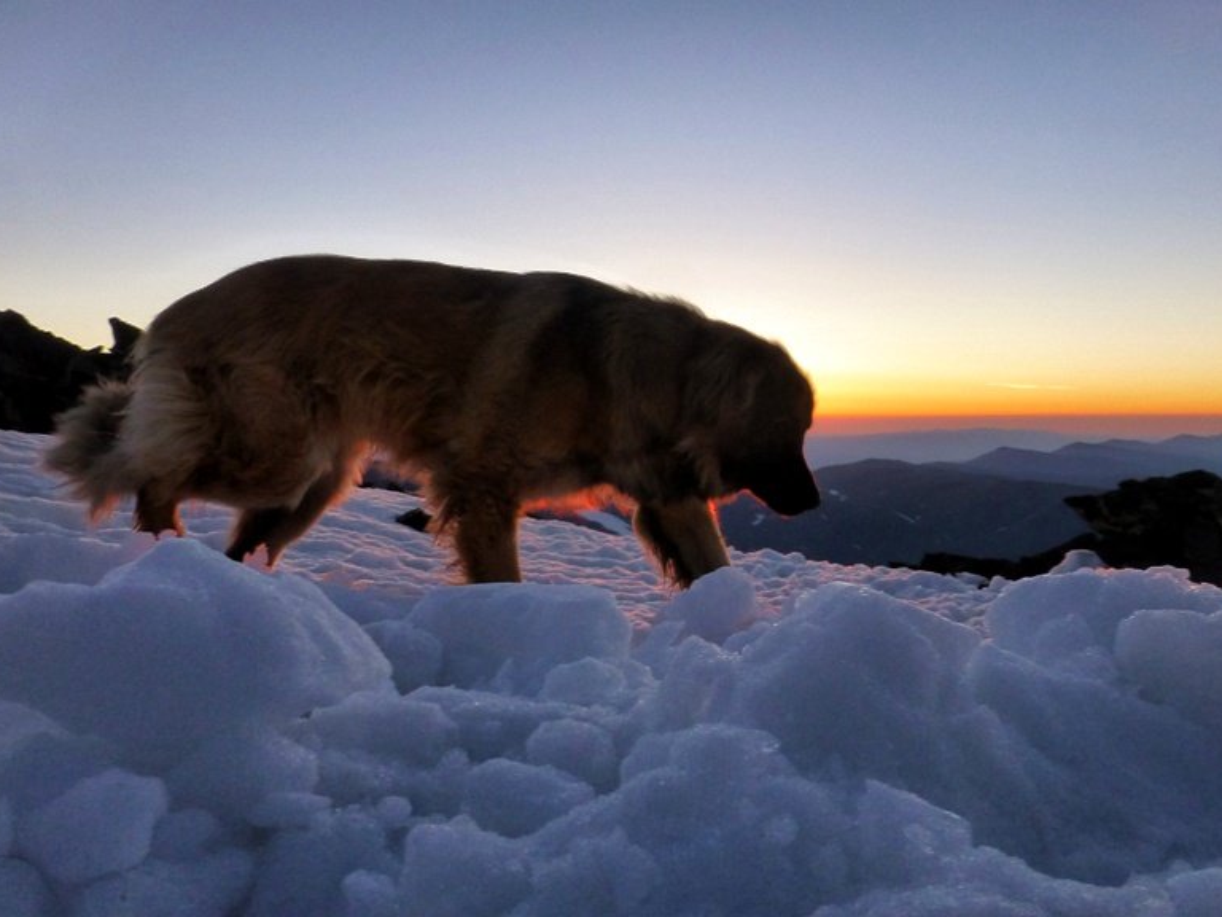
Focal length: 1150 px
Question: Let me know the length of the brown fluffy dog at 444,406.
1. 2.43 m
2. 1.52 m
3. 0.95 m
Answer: 3

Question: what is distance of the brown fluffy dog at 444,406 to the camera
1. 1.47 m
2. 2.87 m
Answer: 1

